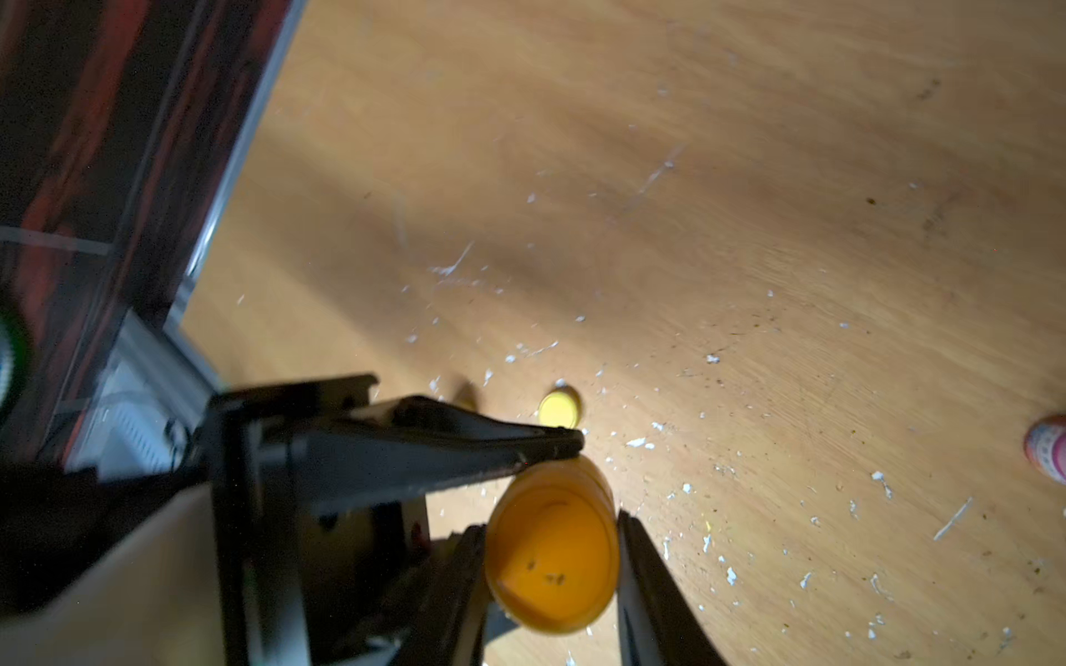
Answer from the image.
Determine the 3D coordinates of the orange paint jar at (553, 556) in the camera frame, defined as x right, y down, z forward, and express them in centimeters.
(0.3, 4.7, 8.4)
Provide the 3D position vector of the yellow lid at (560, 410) in the camera's frame, axes x right, y down, z forward, in centimeters.
(1.7, 6.1, 30.2)
